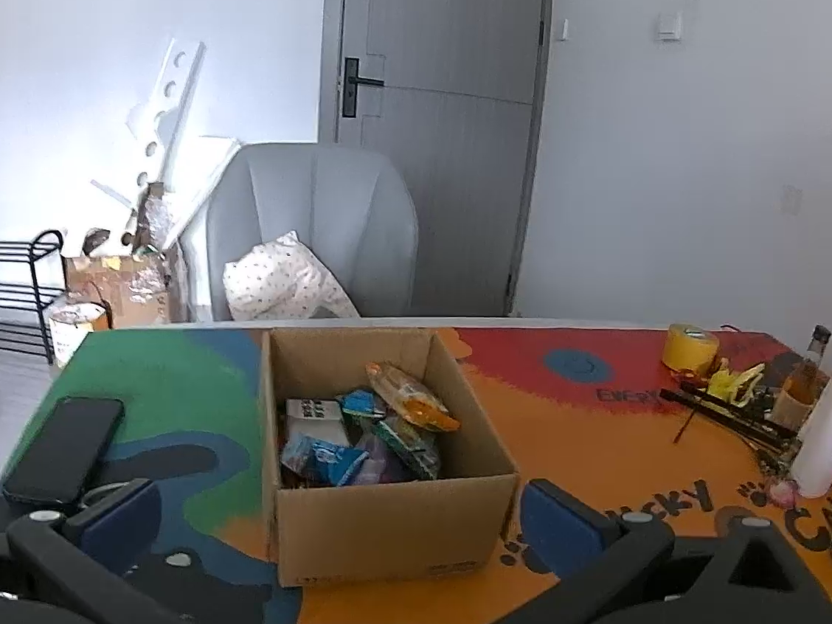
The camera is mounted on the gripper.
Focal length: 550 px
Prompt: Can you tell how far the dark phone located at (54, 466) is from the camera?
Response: About 43.5 cm from the camera.

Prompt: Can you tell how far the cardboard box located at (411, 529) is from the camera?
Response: About 33.9 cm from the camera.

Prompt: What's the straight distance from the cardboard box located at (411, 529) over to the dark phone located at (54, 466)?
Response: Approximately 31.6 cm.

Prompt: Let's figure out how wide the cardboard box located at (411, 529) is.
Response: Probably around 16.5 cm.

